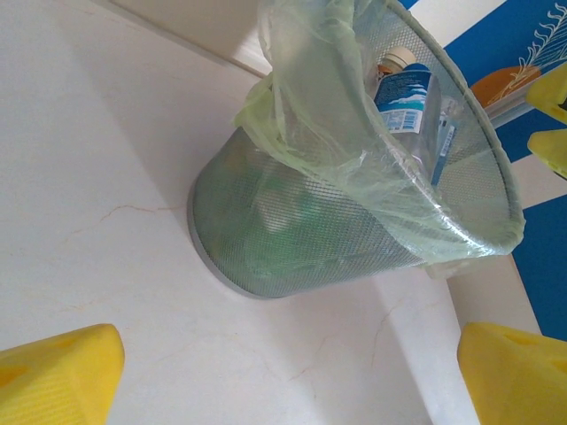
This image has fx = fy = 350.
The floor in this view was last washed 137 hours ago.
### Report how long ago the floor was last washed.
137 hours ago

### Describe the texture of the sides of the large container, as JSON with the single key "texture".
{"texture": "fine mesh"}

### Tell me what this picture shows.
A round mesh bin with a pale green plastic liner stands on a light floor with discarded bottles inside, seen between yellow gripper fingers.

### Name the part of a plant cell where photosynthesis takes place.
The chloroplast

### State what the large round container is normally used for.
Collecting rubbish

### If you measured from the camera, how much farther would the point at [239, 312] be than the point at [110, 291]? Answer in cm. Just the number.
8.1

